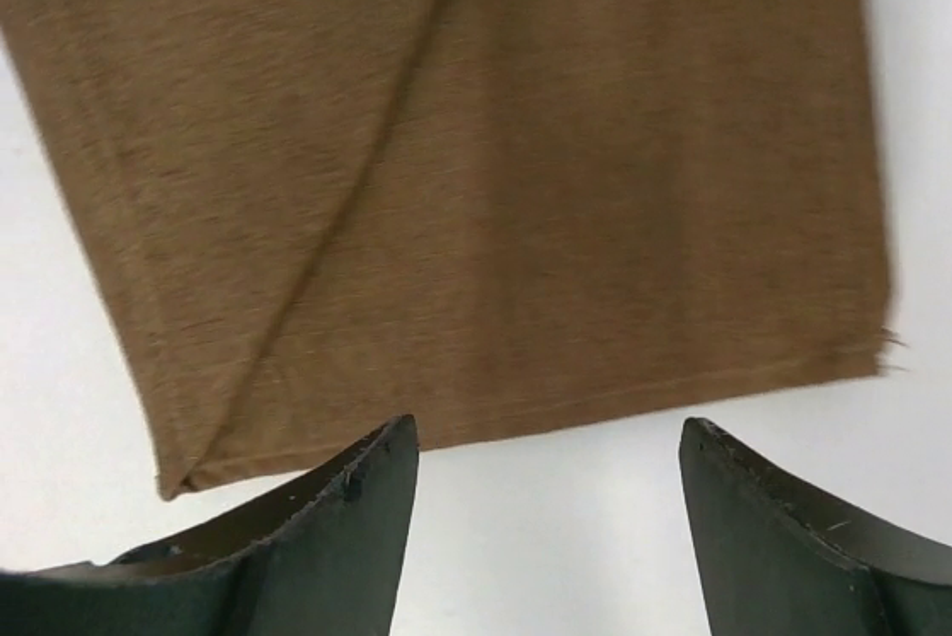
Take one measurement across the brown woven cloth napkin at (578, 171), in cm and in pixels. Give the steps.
Actual span: about 26.0 cm
Endpoints: (75, 221), (873, 143)
Span in pixels = sqrt((873 - 75)^2 + (221 - 143)^2) = 802 px
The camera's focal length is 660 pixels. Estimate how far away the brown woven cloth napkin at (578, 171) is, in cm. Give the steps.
Depth = focal length * actual span / span in pixels = 660 * 26.0 / 802 = 21.4 cm
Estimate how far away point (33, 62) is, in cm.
21.6
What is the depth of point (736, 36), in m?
0.190
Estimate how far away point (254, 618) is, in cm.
7.1
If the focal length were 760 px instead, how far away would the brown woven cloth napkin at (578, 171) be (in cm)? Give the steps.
Depth = focal length * actual span / span in pixels = 760 * 26.0 / 802 = 24.6 cm
